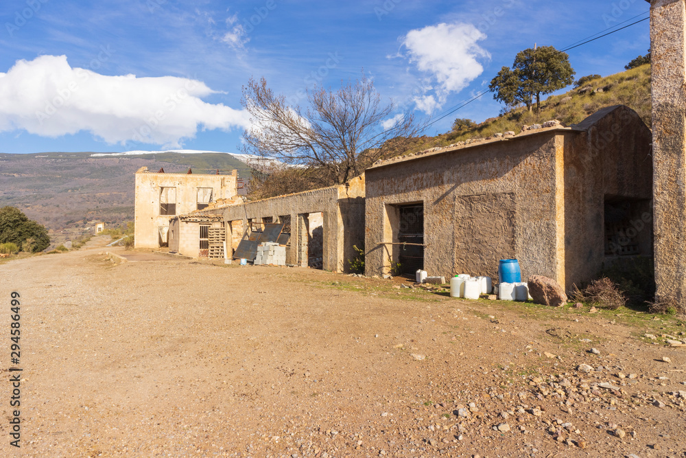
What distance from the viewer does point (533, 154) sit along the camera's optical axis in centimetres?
807

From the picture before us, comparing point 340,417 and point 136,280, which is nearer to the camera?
point 340,417

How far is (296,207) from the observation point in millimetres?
15812

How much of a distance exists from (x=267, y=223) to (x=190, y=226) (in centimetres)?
757

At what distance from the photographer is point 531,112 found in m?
27.1

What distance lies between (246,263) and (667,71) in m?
15.8

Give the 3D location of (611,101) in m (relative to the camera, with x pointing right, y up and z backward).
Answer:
(13.83, 6.53, -20.48)

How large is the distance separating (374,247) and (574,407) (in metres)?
8.98

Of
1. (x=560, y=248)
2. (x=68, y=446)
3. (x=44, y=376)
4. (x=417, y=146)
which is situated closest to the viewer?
(x=68, y=446)

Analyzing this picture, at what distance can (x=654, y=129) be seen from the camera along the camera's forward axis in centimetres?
671

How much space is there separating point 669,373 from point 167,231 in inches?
1313

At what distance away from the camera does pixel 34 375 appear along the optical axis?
4.04m

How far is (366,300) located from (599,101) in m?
21.4

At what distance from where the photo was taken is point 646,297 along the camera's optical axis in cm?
731

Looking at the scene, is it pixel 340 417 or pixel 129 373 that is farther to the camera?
pixel 129 373

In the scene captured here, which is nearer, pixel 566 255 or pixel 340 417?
pixel 340 417

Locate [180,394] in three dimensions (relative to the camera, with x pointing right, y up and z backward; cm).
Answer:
(-147, -149, -360)

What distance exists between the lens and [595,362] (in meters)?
4.29

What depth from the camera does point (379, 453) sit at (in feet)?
8.86

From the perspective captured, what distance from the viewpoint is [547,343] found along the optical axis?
4977mm

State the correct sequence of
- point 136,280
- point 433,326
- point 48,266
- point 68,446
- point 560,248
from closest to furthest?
point 68,446 → point 433,326 → point 560,248 → point 136,280 → point 48,266

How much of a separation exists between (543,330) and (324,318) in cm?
317

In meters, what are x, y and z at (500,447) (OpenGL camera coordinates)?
(1.09, -1.51, -2.75)
